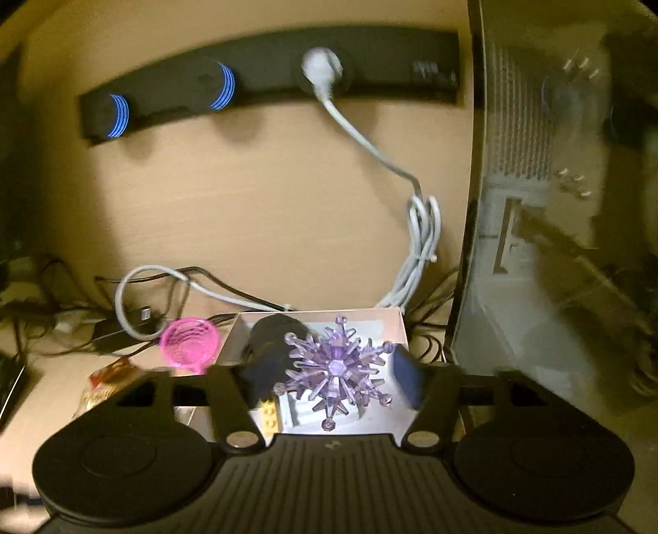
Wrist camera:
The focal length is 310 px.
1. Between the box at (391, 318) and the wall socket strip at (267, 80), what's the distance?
29.8 centimetres.
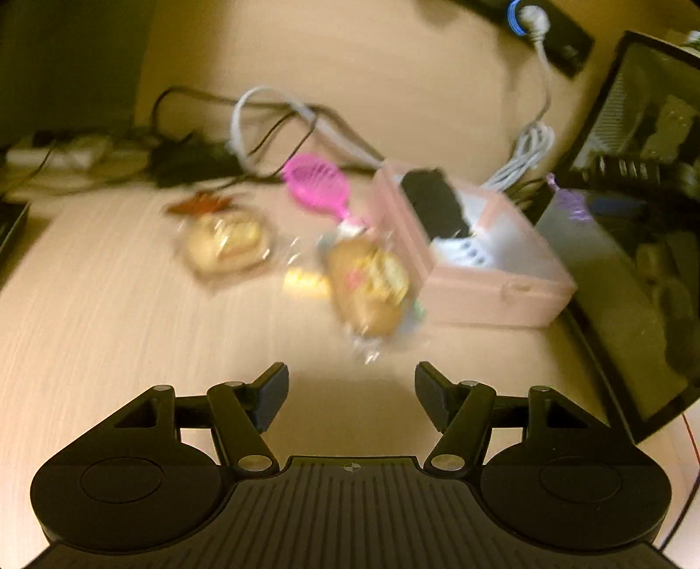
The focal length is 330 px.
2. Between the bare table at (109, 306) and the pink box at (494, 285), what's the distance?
31.6 centimetres.
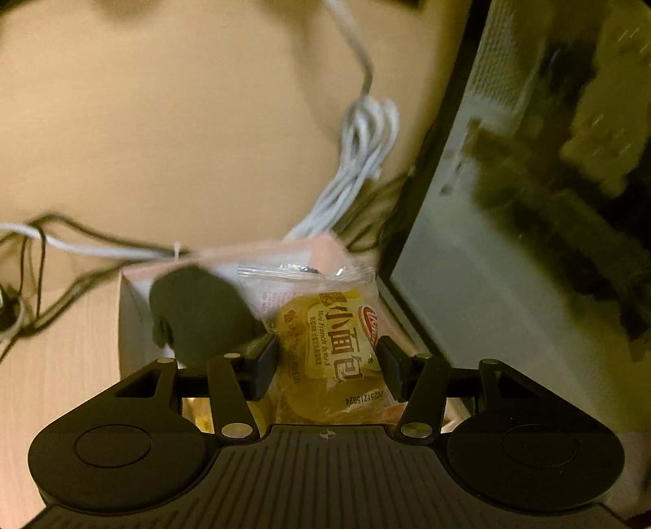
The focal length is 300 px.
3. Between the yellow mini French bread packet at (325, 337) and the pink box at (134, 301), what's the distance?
18.5 centimetres.
